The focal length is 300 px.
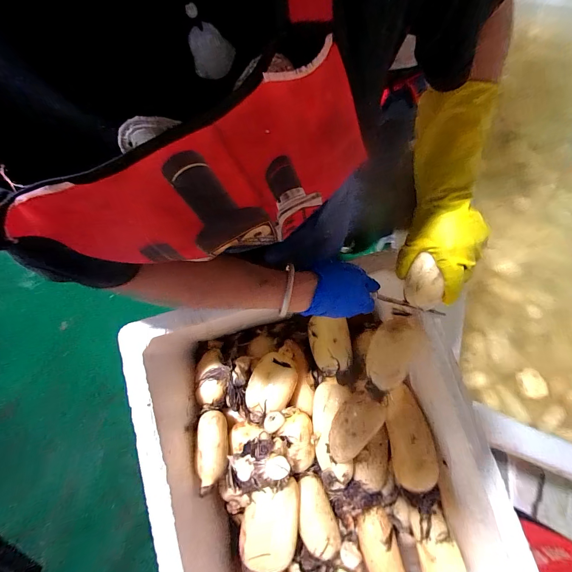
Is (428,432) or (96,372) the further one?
(96,372)

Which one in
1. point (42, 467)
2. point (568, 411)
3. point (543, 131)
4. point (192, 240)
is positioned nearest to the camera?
point (192, 240)

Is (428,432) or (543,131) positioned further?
(543,131)

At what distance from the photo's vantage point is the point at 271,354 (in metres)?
0.571

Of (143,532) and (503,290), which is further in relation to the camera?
(143,532)

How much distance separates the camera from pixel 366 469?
1.700 feet

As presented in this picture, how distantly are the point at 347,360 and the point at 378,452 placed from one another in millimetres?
168

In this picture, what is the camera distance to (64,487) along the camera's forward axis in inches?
44.97

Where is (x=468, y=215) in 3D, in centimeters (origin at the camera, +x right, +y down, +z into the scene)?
(21.8, -8.4, 35.7)

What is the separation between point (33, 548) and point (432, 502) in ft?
4.356

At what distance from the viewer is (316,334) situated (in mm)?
573

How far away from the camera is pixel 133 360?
0.423 meters

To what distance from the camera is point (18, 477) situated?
1091 millimetres

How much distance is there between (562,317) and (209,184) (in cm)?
118.3

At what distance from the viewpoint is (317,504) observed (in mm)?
493

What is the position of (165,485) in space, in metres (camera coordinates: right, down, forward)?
(-0.154, 0.255, 0.388)

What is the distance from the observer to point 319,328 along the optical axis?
1.860 feet

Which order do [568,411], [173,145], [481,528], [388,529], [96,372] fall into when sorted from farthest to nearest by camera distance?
1. [96,372]
2. [568,411]
3. [388,529]
4. [481,528]
5. [173,145]

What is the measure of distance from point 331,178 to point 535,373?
0.918m

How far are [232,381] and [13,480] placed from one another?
112.3cm

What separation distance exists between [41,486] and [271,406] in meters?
1.165

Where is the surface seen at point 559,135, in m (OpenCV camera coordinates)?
(0.933, -0.512, 1.016)

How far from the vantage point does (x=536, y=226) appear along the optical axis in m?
0.956
